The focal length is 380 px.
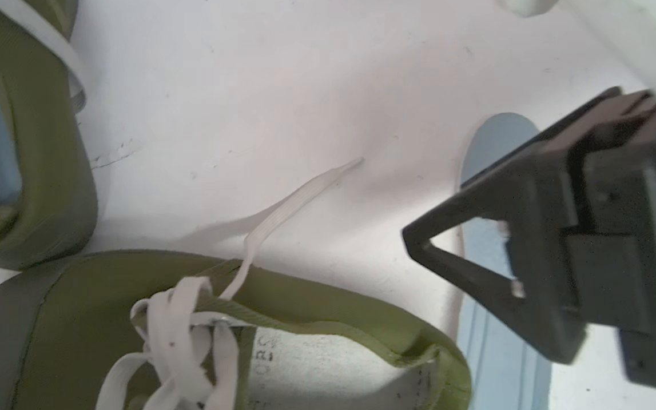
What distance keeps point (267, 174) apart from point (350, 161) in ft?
0.20

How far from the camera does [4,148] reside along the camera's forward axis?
0.620 ft

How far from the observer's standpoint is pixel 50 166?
192 millimetres

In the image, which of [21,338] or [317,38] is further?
[317,38]

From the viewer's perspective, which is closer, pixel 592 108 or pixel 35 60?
pixel 592 108

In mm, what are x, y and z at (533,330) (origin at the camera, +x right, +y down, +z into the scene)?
(70, 41, 141)

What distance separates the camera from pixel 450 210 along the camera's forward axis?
0.533ft

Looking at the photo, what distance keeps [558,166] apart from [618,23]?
0.04m

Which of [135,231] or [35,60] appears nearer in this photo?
[35,60]

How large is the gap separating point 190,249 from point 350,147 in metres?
0.13

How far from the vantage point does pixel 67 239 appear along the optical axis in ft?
0.69

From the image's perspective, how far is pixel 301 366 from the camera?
23.3 cm

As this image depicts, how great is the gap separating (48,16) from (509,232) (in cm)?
26.1

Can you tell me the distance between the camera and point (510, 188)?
13.3 centimetres

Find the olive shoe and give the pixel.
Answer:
[94,341]

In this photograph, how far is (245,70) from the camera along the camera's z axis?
27.6 cm

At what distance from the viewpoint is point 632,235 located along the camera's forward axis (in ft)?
0.37

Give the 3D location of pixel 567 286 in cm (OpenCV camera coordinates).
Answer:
(7.5, 2.4, 13.0)
